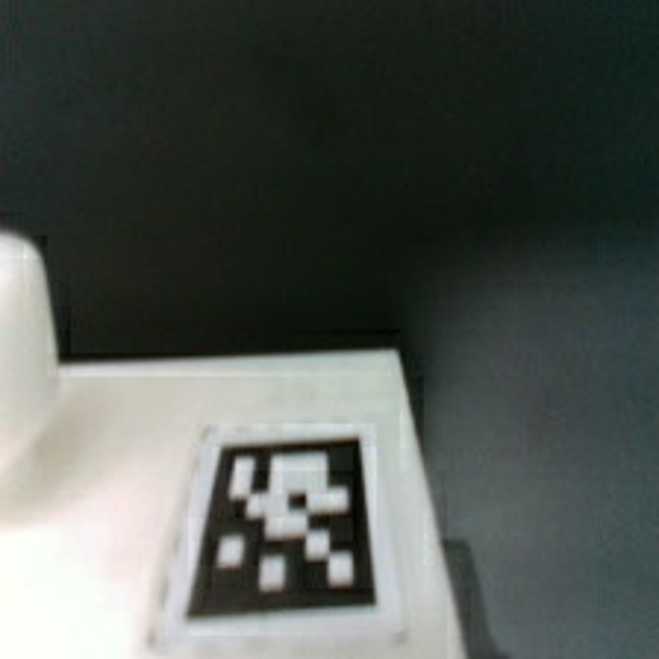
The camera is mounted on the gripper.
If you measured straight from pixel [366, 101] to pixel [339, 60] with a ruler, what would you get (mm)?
6 millimeters.
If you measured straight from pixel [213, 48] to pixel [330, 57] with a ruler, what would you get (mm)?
21 millimeters.
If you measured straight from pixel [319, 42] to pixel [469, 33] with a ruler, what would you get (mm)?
26 millimeters.
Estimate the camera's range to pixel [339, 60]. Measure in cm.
8.2 centimeters.
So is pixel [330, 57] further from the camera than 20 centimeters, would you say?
No.
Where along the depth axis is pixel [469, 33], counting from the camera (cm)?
8.2 centimeters.
